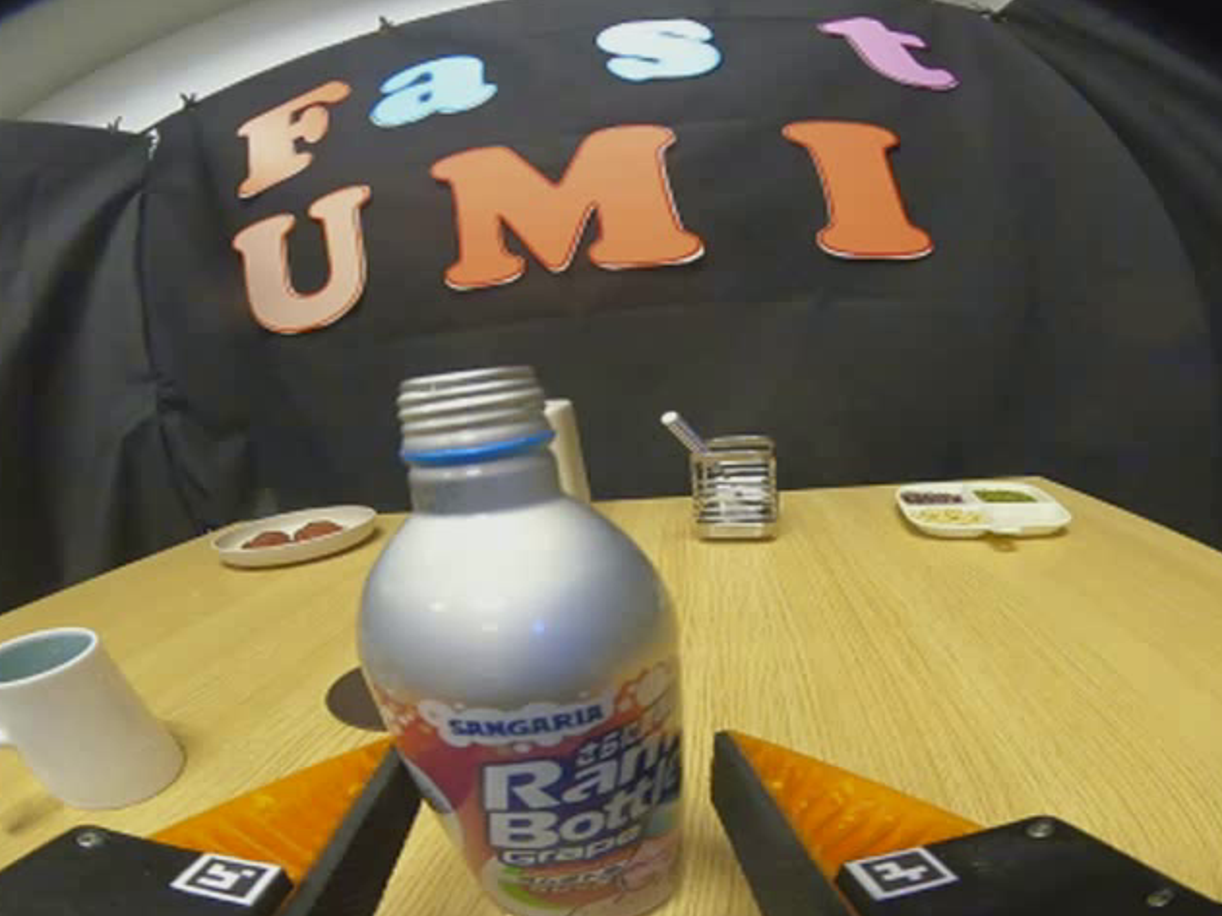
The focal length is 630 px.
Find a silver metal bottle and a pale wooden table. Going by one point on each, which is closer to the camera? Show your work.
Silver metal bottle: at (521, 669), depth ≈ 10.7 cm
Pale wooden table: at (994, 680), depth ≈ 24.8 cm
Depths: 10.7 < 24.8
Closer: silver metal bottle
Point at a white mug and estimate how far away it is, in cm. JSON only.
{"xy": [64, 723], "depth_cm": 20.7}
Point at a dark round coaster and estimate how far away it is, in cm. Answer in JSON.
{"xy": [355, 700], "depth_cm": 34.0}
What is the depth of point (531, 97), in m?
0.735
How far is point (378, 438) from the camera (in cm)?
101.0
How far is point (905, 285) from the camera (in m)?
0.710
